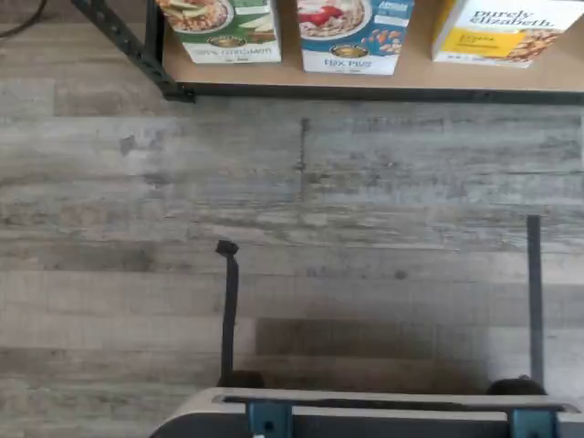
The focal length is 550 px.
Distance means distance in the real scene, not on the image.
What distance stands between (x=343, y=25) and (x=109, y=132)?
0.44 meters

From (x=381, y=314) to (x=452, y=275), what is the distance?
12.1cm

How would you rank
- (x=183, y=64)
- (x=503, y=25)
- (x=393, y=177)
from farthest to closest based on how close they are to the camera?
1. (x=393, y=177)
2. (x=183, y=64)
3. (x=503, y=25)

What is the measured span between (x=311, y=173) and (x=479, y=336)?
0.35 metres

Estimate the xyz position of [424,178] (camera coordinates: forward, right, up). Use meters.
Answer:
(0.843, 0.192, 0.078)

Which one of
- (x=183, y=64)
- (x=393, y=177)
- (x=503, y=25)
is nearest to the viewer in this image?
(x=503, y=25)

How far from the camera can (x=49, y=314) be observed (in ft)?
2.88

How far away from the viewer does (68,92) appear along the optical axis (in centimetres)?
89.1

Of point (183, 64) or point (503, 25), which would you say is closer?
point (503, 25)

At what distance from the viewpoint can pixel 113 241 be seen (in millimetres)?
876

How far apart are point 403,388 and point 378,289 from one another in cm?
15.2

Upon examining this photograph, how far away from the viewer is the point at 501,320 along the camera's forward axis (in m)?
0.83

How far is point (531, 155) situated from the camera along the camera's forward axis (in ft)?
2.74

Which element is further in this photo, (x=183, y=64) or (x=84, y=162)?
(x=84, y=162)

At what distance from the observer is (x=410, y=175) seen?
2.772ft

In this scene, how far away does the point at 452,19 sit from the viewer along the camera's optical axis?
65.5 cm

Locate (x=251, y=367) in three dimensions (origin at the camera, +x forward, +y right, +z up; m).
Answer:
(0.852, -0.075, -0.214)

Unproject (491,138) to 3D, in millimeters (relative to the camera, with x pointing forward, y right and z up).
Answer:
(841, 291, 138)

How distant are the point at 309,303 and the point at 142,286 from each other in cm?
26.5

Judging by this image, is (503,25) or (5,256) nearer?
(503,25)

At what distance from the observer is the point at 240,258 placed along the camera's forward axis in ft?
2.82

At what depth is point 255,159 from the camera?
2.835 ft

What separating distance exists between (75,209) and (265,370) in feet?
1.30
